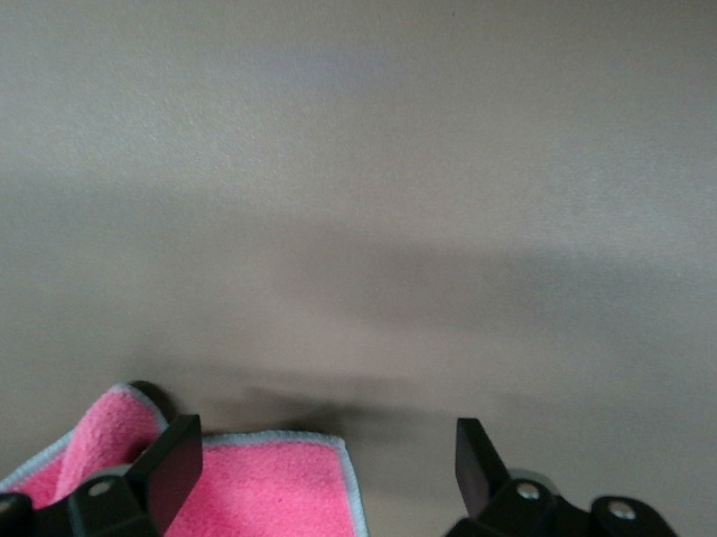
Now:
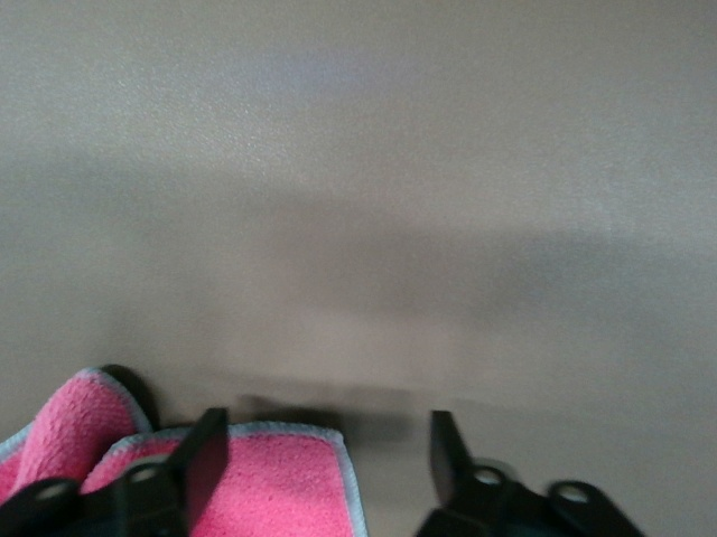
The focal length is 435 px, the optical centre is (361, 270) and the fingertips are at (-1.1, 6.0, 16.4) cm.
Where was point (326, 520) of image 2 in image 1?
[330, 520]
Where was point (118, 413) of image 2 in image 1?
[147, 423]
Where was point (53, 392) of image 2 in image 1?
[90, 405]
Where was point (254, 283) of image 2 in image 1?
[264, 301]
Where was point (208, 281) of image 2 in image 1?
[219, 298]
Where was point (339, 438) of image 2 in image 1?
[342, 444]
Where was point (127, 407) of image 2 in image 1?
[154, 418]
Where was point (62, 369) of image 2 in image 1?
[97, 385]
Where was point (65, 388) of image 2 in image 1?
[101, 402]
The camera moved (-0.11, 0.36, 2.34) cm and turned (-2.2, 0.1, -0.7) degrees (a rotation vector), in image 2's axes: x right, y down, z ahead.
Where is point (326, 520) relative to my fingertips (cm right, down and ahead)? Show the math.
Match in image 1: (330, 520)
Lens distortion: small
Corrected for the turn = (330, 520) rotated by (2.2, -0.1, 0.7) degrees = (327, 498)
Parallax in y = 498 − 520 = -22 px
Pixels from centre = 498 − 270 = 228 px
Depth = (focal length × move down − pixels from centre × move ahead) ÷ parallax = (435 × 0.36 − 228 × 2.34) ÷ (-22) = (156.6 − 533.52) ÷ (-22) = -376.92 ÷ (-22) = 17.1 cm
Right of the camera ≈ -1.4 cm
Down from the camera ≈ 10.0 cm
From the fingertips = (right, down, depth) − fingertips = (-1.4, 10.0, 17.1) − (-1.1, 6.0, 16.4) = (-0.3, 4.0, 0.7) cm
Between the fingers? no
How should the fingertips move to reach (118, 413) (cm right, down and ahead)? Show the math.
Match in image 1: (147, 423)
Lens distortion: small
Corrected for the turn = (147, 423) rotated by (2.2, -0.1, 0.7) degrees = (147, 402)
Parallax in x = 147 − 118 = 29 px
Pixels from centre = 147 − 361 = -214 px
Depth = (focal length × move right − pixels from centre × move ahead) ÷ parallax = (435 × (-0.11) − (-214) × 2.34) ÷ 29 = (-47.85 − (-500.76)) ÷ 29 = 452.91 ÷ 29 = 15.6 cm
Right of the camera = (x − centre x) × depth ÷ focal length = (118 − 361) × 15.6 ÷ 435 = -8.7 cm
Down from the camera = (y − centre y) × depth ÷ focal length = (413 − 270) × 15.6 ÷ 435 = 5.1 cm
From the fingertips = (right, down, depth) − fingertips = (-8.7, 5.1, 15.6) − (-1.1, 6.0, 16.4) = (-7.6, -0.9, -0.8) cm
Between the fingers? no
